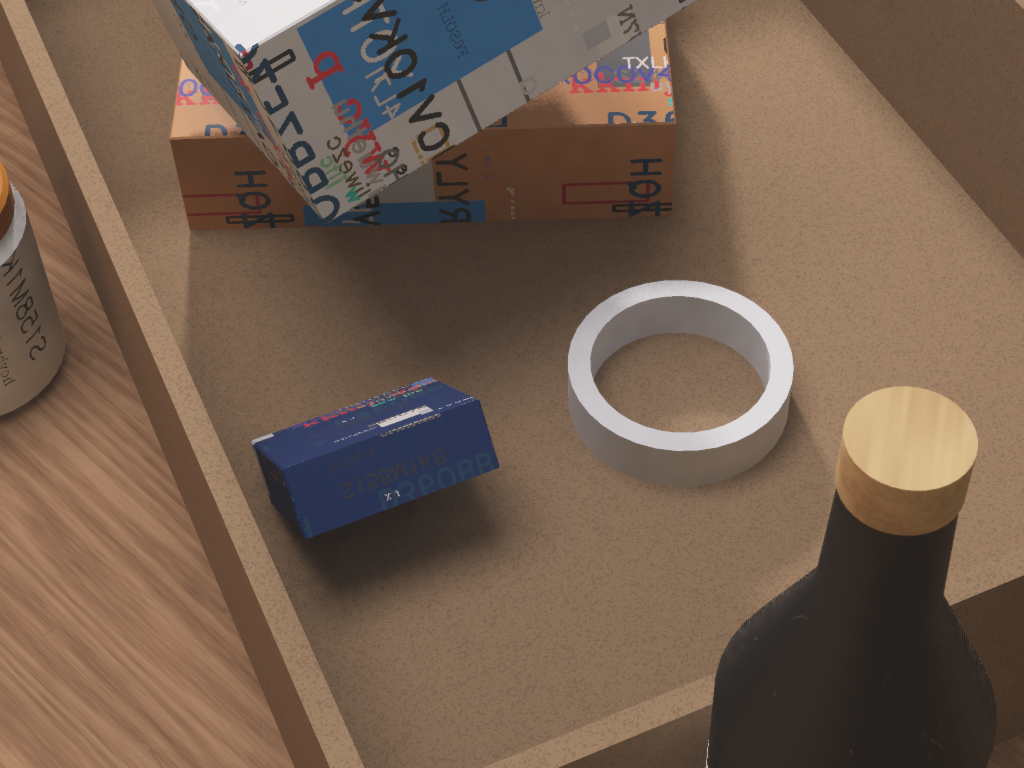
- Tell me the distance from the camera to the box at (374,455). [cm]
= 73.2
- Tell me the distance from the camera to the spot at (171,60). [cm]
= 97.9
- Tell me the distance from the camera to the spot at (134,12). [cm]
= 100.5
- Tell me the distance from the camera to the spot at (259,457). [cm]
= 77.9
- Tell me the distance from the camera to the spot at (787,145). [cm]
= 92.6
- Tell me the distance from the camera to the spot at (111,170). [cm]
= 92.8
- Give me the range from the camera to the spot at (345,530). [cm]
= 78.6
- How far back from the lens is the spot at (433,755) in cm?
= 71.9
